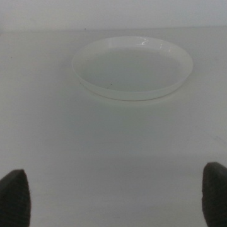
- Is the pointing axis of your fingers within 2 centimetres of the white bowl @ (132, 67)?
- no
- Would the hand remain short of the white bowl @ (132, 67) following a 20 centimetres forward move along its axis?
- yes
